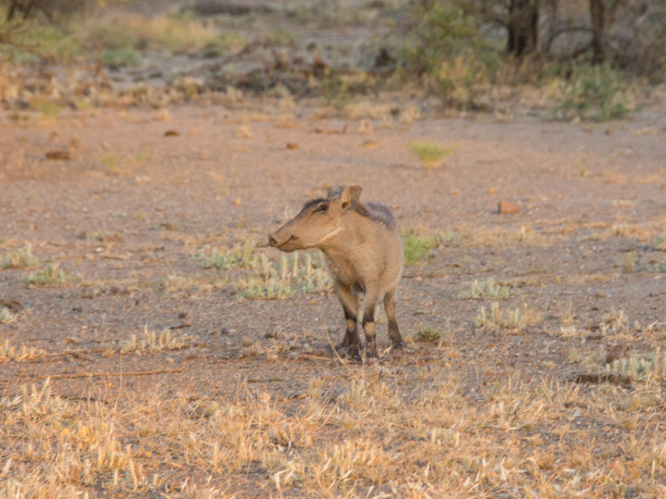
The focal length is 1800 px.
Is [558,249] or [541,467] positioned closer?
[541,467]

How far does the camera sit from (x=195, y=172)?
25.9m

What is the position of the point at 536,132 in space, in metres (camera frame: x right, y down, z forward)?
(3.62, -2.08, 32.09)

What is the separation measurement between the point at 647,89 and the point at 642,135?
7.92 metres

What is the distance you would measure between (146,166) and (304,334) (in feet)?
48.2

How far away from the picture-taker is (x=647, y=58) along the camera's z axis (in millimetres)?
41360

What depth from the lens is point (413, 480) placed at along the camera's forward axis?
7343 mm

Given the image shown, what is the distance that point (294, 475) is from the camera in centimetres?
740

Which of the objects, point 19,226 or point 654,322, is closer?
point 654,322

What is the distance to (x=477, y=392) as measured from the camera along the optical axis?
9.50 metres

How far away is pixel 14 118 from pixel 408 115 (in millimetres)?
7254

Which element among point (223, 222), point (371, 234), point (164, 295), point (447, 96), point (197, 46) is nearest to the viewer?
point (371, 234)

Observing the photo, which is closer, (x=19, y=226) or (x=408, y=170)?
(x=19, y=226)

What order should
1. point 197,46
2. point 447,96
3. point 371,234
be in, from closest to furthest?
point 371,234
point 447,96
point 197,46

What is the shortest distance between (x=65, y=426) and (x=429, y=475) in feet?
6.29

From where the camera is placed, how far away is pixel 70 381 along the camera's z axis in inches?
396

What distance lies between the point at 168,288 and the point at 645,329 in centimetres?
474

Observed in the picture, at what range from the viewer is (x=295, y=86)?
1560 inches

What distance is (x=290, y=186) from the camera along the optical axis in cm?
2441

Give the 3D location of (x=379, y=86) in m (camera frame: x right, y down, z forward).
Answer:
(1.03, -3.61, 39.87)

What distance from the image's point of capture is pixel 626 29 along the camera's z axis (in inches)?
1751

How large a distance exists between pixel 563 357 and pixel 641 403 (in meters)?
1.98

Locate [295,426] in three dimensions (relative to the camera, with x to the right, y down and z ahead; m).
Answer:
(-0.17, 0.82, 8.32)
